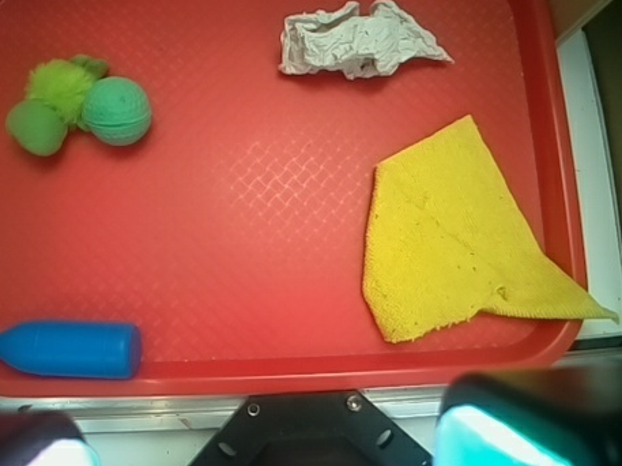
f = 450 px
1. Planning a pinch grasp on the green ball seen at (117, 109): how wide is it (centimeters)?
Approximately 3.9 centimeters.
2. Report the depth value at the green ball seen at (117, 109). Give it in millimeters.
Approximately 253 millimeters.
